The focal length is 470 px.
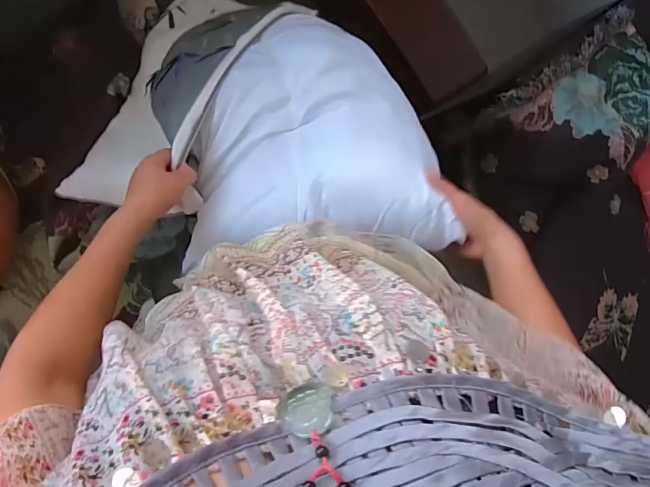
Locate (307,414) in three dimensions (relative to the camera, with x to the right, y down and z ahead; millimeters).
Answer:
(-7, 79, 205)

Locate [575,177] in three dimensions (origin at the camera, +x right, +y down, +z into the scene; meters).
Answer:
(0.562, -0.134, 0.932)

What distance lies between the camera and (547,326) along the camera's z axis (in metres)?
0.425

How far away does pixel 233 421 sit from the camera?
0.672 feet

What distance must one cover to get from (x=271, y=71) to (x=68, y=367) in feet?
1.358

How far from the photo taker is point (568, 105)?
2.594 ft

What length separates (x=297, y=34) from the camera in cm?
58.4

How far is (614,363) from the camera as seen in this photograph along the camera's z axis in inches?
42.20

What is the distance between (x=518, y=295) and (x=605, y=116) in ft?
1.942

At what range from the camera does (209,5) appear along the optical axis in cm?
75.9

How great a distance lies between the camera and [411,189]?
1.624 feet

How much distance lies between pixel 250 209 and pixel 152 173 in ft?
0.380

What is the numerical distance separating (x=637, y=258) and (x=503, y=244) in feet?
2.829

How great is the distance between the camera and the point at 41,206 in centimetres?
73.8

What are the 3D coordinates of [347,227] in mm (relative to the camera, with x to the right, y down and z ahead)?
(24, -17, 501)

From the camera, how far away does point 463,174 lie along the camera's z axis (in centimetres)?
102.8
